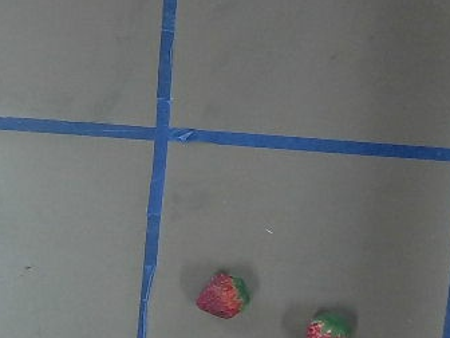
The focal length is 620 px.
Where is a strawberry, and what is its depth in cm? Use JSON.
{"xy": [224, 298], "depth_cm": 44.9}
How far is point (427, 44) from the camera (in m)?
0.461
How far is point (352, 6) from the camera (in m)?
0.458
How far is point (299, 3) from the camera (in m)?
0.457
